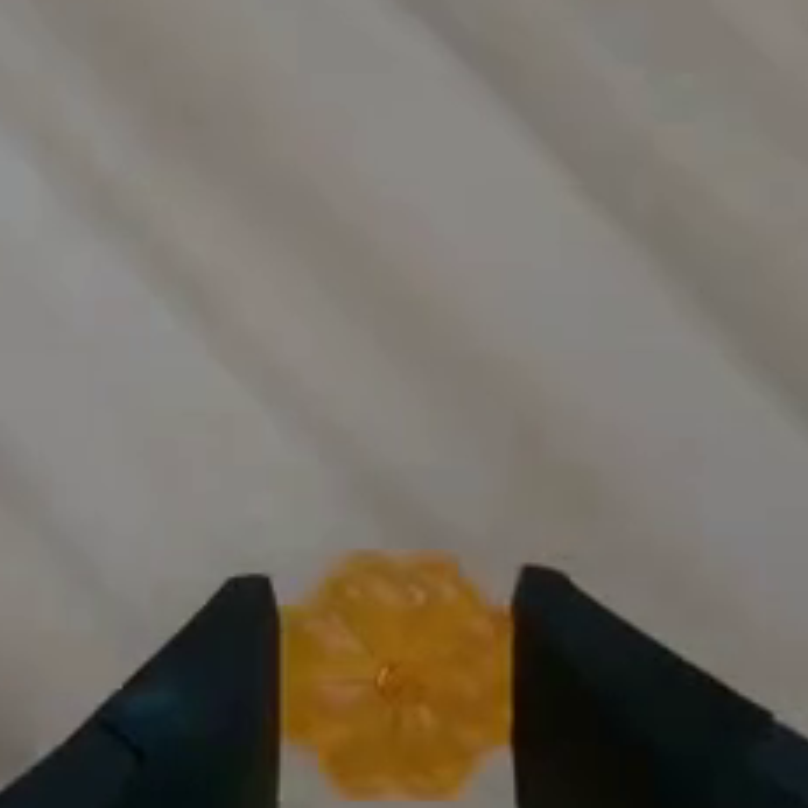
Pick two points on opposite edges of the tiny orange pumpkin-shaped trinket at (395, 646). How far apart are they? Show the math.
Physical size ≈ 2.2 cm
Opposite edges: (395, 557), (395, 795)
Size in pixels = 795 − 557 = 238 px
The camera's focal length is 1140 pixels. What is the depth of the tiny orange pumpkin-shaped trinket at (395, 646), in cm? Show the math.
Distance from the camera = focal length × physical size / size in pixels = 1140 × 2.2 / 238 = 10.5 cm
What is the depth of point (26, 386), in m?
0.18
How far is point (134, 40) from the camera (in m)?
0.18
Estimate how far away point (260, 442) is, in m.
0.17
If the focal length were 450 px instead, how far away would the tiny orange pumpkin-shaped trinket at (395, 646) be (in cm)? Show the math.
Distance from the camera = focal length × physical size / size in pixels = 450 × 2.2 / 238 = 4.2 cm
